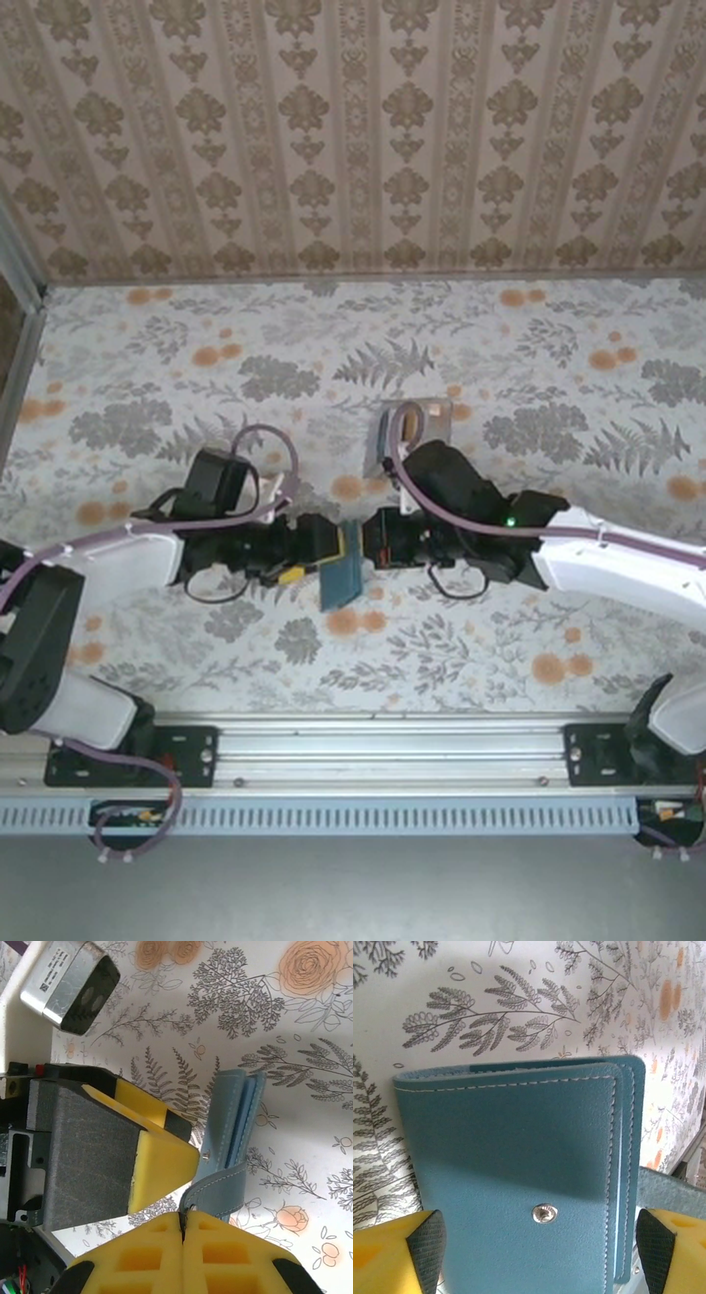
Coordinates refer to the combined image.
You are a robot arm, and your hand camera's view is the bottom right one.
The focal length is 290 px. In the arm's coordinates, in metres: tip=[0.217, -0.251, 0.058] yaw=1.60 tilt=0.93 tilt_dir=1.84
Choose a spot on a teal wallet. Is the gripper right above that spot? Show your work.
Teal wallet: at (518, 1154)
Going straight down, the gripper lands at: (513, 1210)
Gap right in the image ≈ 0.001 m
Gap up in the image ≈ 0.021 m
Image right, in the arm's axes = (cos(yaw), sin(yaw)) = (cos(1.60), sin(1.60)) = (-0.029, 1.000)
Image up, in the arm's axes = (-sin(yaw), cos(yaw)) = (-1.000, -0.029)
Move = gap right * image right + gap up * image up = 0.001 * (-0.029, 1.000) + 0.021 * (-1.000, -0.029) = (-0.021, 0.000) m
Target = tip + move = (0.217, -0.251) + (-0.021, 0.000) = (0.196, -0.251) m
Distance to move = sqrt((-0.021)^2 + 0.000^2) = 0.021 m
Lined up (within 0.02 m)? 0.021 >= 0.02, so no
